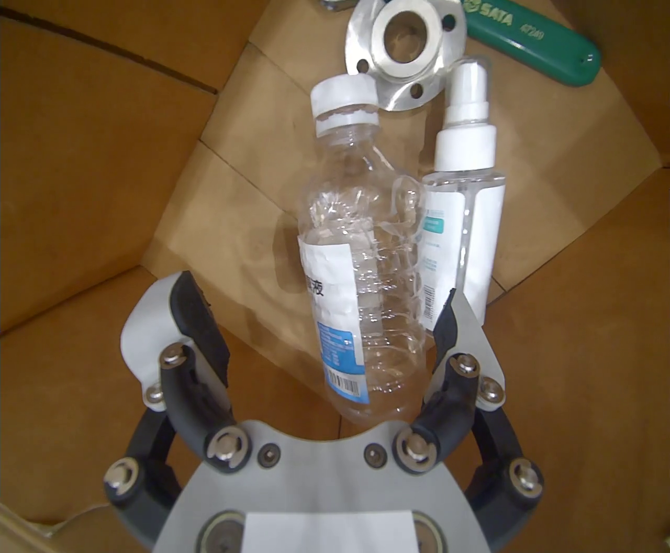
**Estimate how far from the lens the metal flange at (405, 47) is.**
approx. 11.2 cm

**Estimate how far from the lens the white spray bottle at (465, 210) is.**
approx. 11.6 cm

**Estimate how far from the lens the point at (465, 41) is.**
approx. 10.6 cm

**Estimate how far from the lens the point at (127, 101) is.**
approx. 9.9 cm

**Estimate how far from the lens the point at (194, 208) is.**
approx. 17.6 cm

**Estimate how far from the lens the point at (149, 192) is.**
approx. 15.2 cm

